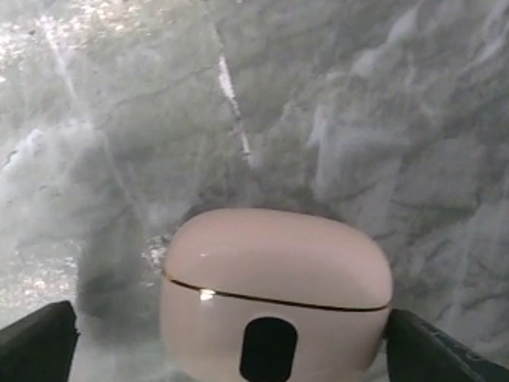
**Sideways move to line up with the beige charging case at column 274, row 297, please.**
0.011 meters to the right

